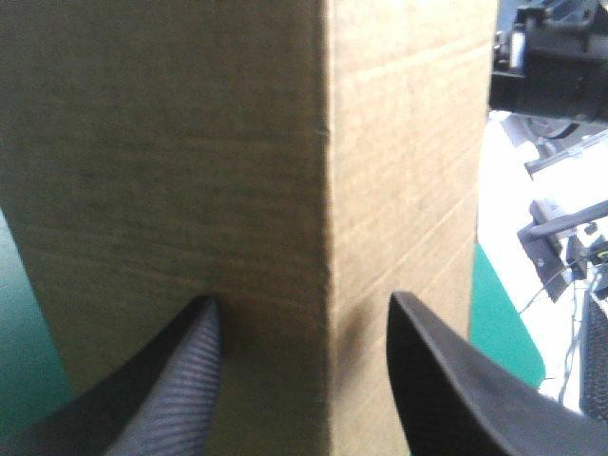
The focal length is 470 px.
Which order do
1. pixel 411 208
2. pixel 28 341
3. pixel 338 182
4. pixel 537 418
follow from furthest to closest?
1. pixel 28 341
2. pixel 411 208
3. pixel 338 182
4. pixel 537 418

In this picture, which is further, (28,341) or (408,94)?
(28,341)

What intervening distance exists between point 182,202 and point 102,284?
0.05m

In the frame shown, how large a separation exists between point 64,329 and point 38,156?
0.202 ft

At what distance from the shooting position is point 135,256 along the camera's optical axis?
0.415ft

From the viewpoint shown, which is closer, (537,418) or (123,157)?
(537,418)

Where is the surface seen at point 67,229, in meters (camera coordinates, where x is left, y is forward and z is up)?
(0.067, 0.136, -0.007)

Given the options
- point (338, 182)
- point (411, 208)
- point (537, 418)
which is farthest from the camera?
point (411, 208)

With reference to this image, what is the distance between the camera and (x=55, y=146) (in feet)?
0.41

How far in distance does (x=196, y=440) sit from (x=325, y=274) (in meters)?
0.04

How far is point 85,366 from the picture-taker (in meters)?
0.16

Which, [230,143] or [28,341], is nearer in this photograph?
[230,143]

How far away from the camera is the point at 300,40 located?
0.279ft

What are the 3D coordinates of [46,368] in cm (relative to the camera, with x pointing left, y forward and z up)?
(17.8, 33.3, -11.5)

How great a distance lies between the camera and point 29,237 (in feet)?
0.48

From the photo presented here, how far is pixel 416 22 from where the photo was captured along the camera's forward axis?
11.7cm

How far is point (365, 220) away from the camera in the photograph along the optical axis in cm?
11.2

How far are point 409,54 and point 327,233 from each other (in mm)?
53

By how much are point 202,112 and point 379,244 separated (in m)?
0.06

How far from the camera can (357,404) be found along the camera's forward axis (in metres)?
0.13

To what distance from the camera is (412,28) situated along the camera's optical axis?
0.381ft

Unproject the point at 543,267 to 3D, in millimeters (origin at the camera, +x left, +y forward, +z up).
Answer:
(-519, 1008, -134)
